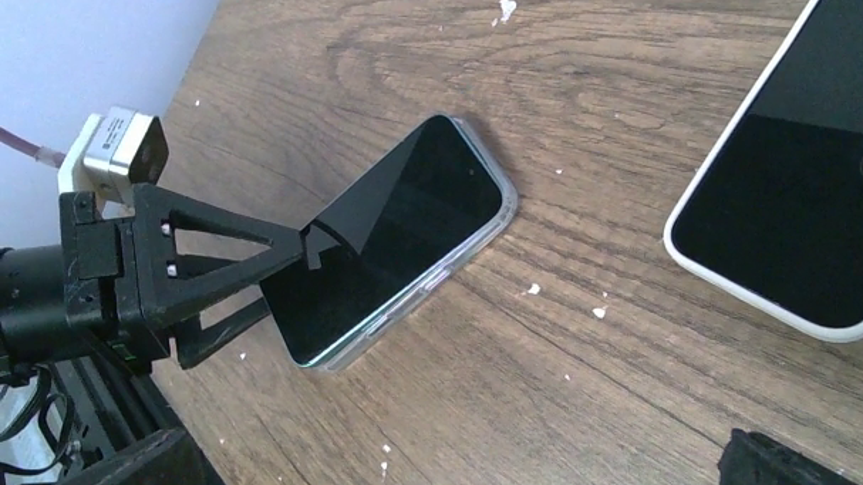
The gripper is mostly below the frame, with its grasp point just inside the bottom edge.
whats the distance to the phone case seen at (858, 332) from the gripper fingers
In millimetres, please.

Right now, the phone case seen at (858, 332) is 147 millimetres from the gripper tips.

